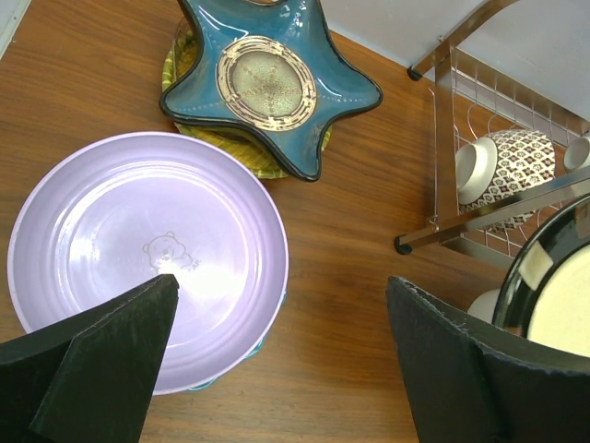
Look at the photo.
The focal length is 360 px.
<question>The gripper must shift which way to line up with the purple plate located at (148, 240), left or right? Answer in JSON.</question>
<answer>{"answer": "left"}</answer>
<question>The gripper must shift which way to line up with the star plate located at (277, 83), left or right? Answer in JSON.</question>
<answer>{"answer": "left"}</answer>
